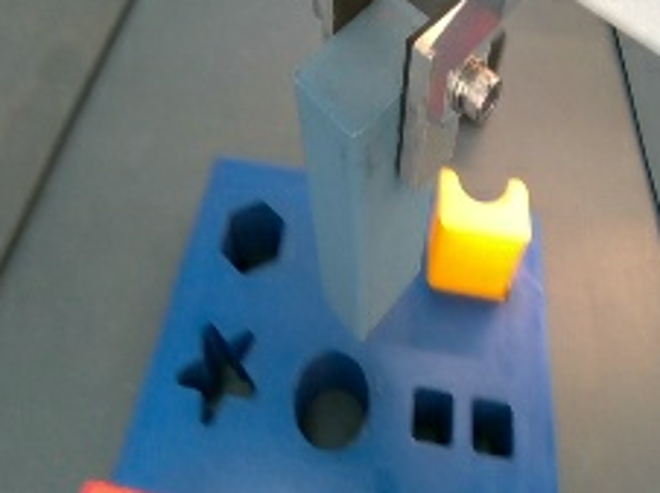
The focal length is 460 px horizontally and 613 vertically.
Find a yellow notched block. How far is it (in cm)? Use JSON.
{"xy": [474, 249], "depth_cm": 25.4}
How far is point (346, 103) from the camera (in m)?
0.128
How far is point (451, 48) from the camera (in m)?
0.110
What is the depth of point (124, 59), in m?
0.447
